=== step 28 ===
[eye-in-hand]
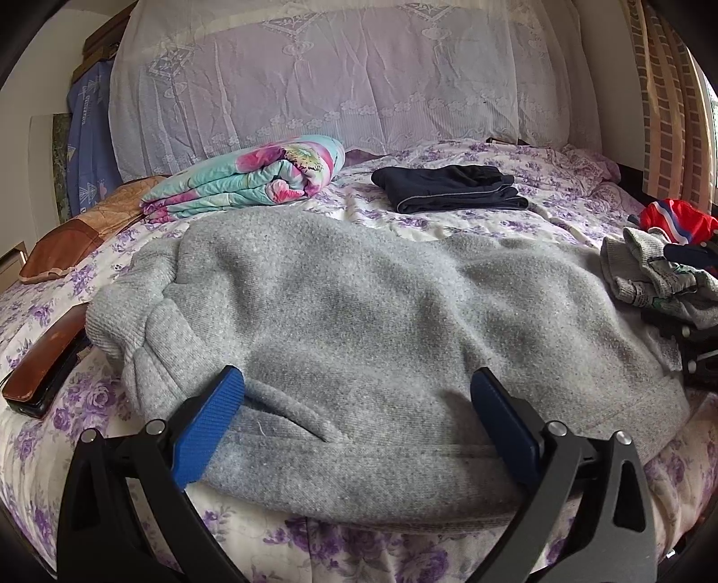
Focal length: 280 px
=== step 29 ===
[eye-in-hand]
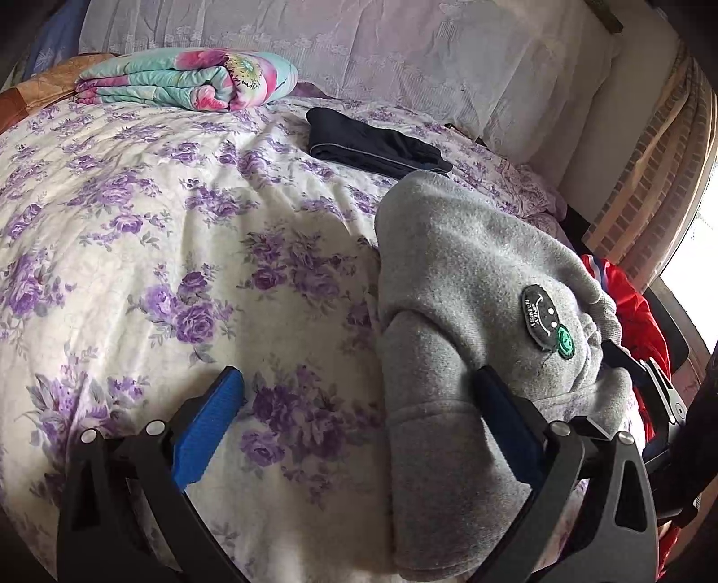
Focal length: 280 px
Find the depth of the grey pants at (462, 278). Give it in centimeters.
The estimated depth of the grey pants at (462, 278) from the camera is 11.8 centimetres.
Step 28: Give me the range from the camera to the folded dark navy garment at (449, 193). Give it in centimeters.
The distance between the lens and the folded dark navy garment at (449, 193) is 42.2 centimetres.
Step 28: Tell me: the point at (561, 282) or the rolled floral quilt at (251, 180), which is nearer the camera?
Of the point at (561, 282) and the rolled floral quilt at (251, 180), the shallower in depth is the point at (561, 282).
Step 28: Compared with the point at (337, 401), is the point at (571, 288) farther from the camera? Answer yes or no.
Yes
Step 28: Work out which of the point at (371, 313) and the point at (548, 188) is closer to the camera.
Of the point at (371, 313) and the point at (548, 188), the one in front from the camera's view is the point at (371, 313).
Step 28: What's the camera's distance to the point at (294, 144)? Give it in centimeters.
The camera sees the point at (294, 144) at a depth of 48.6 centimetres.
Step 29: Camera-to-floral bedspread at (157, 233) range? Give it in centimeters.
The z-distance from the camera to the floral bedspread at (157, 233) is 12.7 centimetres.
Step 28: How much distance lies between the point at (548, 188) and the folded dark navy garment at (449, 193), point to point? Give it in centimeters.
The segment joining the point at (548, 188) and the folded dark navy garment at (449, 193) has a length of 43.0 centimetres.
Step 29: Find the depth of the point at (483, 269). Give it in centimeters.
The z-distance from the camera to the point at (483, 269) is 12.2 centimetres.
